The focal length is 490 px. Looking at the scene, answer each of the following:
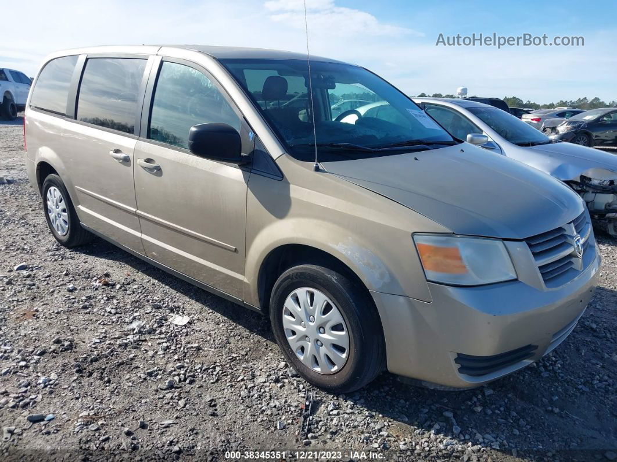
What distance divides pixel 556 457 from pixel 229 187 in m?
2.16

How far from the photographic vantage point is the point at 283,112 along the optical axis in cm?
295

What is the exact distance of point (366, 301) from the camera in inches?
94.3

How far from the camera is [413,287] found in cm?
221

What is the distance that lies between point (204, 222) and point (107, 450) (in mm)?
1359

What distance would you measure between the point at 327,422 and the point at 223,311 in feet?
4.64

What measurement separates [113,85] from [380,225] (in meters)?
2.64

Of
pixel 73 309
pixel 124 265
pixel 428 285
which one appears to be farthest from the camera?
pixel 124 265

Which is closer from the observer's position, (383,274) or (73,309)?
(383,274)

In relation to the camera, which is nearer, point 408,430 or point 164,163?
point 408,430

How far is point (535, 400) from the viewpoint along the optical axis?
265 centimetres

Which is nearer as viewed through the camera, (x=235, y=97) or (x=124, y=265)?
(x=235, y=97)

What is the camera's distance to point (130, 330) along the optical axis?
3340 mm

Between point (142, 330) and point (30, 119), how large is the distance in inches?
110

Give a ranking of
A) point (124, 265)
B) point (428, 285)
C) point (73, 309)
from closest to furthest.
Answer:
point (428, 285), point (73, 309), point (124, 265)

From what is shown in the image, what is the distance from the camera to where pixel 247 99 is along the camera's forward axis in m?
2.87

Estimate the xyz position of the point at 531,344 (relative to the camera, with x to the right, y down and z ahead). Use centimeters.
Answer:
(106, 54, 233)

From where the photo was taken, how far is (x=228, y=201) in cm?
289

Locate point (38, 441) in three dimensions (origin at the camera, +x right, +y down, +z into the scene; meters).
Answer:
(-1.27, 0.99, 2.30)

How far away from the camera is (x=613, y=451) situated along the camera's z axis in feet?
7.56

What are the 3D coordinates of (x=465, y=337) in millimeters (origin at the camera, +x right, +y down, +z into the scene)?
(695, 474, 2170)

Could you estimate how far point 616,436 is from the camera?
2.39 metres

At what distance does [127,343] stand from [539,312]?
2.44 metres
